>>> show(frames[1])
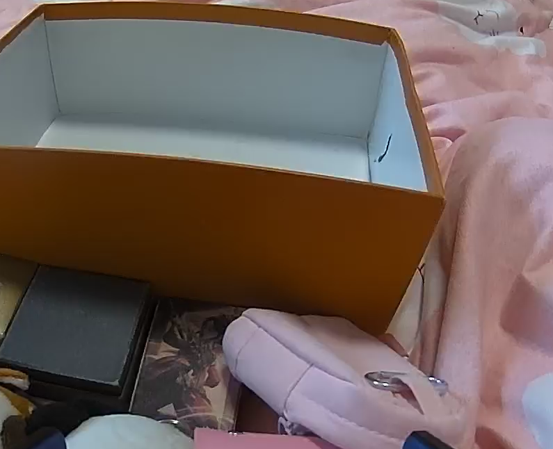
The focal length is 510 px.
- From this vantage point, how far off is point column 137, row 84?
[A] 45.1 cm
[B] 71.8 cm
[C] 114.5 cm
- A
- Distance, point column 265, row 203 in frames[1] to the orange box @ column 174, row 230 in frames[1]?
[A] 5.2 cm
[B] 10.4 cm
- A
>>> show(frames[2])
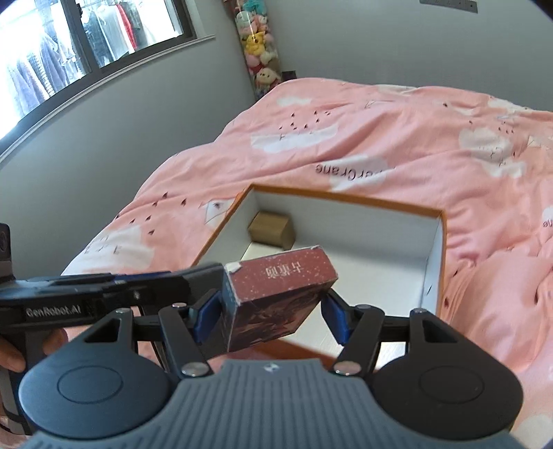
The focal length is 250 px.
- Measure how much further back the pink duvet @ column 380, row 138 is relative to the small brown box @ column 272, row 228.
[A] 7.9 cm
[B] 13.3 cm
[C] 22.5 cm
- A
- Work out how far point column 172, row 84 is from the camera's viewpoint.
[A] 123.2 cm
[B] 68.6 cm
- A
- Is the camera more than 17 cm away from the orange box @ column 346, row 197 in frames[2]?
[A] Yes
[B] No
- A
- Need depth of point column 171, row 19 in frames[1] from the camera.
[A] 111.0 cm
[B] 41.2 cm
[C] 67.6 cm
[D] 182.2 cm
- B
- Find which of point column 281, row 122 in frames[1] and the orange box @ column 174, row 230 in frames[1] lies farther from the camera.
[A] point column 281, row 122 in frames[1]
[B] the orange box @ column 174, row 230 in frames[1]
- A
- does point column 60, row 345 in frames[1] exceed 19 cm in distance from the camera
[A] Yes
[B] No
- A
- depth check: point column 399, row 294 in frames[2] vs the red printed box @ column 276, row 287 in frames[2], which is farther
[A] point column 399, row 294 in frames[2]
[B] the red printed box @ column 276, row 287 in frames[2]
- A
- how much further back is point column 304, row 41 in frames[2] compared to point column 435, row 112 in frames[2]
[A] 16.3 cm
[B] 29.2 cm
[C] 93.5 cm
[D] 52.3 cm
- C
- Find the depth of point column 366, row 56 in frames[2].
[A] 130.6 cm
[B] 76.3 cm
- A
